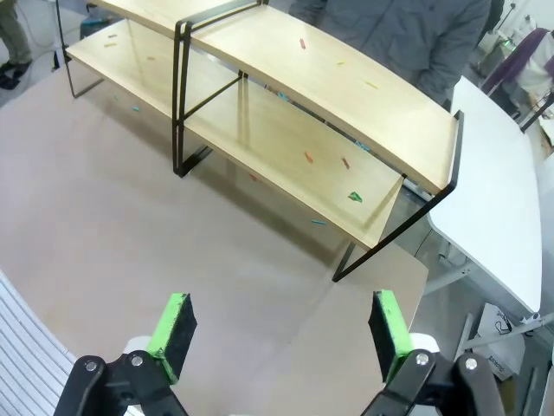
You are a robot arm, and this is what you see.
### What's the z-distance of the point at (147, 394) from the camera in cm?
7.4 cm

### What's the z-distance of the point at (520, 159) from the camera in cm?
116.9 cm

### What's the z-distance of the point at (37, 369) from the camera in cm?
49.3 cm

### What's the z-distance of the point at (491, 50) from the camera in cm?
324.6 cm

### What's the z-distance of the point at (331, 303) from the camera in cm?
60.6 cm

### What's the z-distance of the point at (523, 277) from the camera in cm?
79.7 cm

### From the camera, how far is the point at (35, 284) in cm?
46.4 cm

